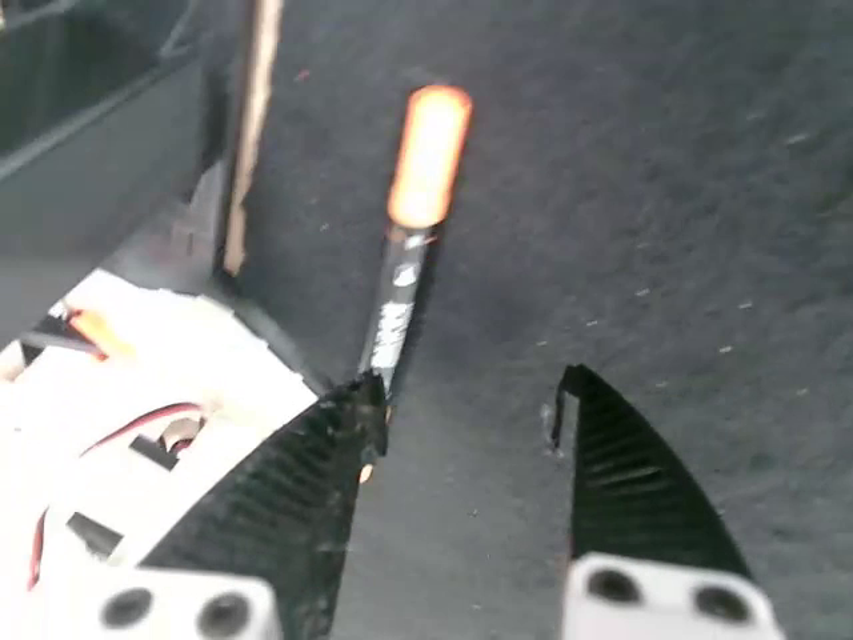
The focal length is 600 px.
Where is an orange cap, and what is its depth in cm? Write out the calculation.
Pixel: (440, 110)
Edge pixels: (414, 229), (444, 86)
Apparent size = sqrt((444 - 414)**2 + (229 - 86)**2) = 146 px
Actual size ~ 3.0 cm
Distance from the camera = focal length * actual size / apparent size = 600 * 3.0 / 146 = 12.3 cm
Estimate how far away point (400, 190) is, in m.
0.128
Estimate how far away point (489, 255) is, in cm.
13.9
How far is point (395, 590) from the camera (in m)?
0.287
